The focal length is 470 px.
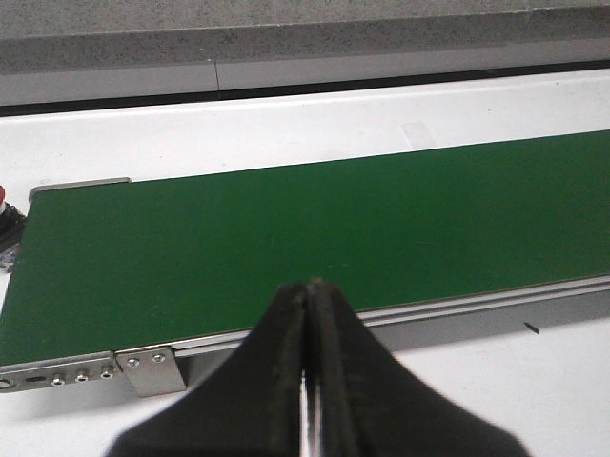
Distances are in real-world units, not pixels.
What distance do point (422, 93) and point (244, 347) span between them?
56.7 cm

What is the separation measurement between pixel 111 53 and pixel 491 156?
406mm

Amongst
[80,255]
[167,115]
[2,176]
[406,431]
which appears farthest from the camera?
[167,115]

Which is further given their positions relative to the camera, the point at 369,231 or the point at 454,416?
the point at 369,231

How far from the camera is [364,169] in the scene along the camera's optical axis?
407mm

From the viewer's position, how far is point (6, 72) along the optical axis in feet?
1.679

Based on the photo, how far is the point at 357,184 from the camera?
0.395m

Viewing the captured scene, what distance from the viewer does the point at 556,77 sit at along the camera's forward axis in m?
0.633

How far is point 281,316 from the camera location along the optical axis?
97 mm

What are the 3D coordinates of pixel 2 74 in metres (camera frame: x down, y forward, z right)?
(-0.145, 0.513, -0.331)

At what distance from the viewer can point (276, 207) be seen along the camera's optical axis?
37.7 cm

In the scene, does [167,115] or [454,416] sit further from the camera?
[167,115]

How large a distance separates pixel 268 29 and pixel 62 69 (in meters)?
0.230

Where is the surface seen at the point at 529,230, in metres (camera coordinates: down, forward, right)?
(0.018, 0.364, 0.173)

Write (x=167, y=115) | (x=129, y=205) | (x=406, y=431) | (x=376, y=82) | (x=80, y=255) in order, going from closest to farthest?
(x=406, y=431)
(x=80, y=255)
(x=129, y=205)
(x=167, y=115)
(x=376, y=82)

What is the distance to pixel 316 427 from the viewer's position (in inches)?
3.68

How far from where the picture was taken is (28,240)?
34.9 cm

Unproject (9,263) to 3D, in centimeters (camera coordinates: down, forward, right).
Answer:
(4.8, 40.8, -25.7)

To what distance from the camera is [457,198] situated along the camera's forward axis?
0.386 meters

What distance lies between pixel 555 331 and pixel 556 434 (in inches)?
3.27

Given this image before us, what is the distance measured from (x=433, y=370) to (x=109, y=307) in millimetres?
240

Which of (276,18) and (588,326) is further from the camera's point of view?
(276,18)

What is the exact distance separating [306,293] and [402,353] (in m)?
0.285
